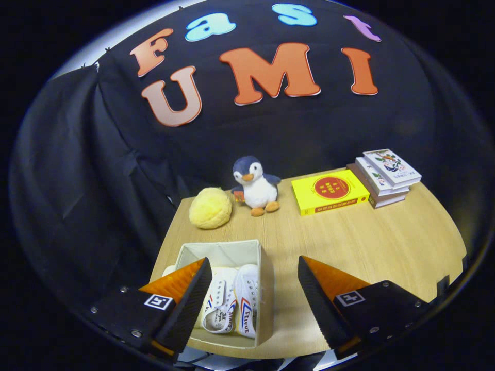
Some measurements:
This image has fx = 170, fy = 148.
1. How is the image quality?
Fairly clear, with fisheye distortion
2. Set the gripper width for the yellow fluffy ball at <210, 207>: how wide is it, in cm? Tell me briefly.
Something like 15.2 centimeters.
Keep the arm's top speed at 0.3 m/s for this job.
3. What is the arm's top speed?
The arm's top speed is 0.3 m/s.
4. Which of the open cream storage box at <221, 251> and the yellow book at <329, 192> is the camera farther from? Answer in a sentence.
That's the yellow book.
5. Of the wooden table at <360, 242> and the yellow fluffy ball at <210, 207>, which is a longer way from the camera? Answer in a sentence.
It's the yellow fluffy ball.
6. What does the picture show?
A fisheye view past two gripper fingers shows a wooden table with a penguin plush, a yellow fluffy ball, a yellow box, stacked books and a box of white shoes, in front of a black cloth with colorful letters.
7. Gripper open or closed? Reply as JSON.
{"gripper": "open"}
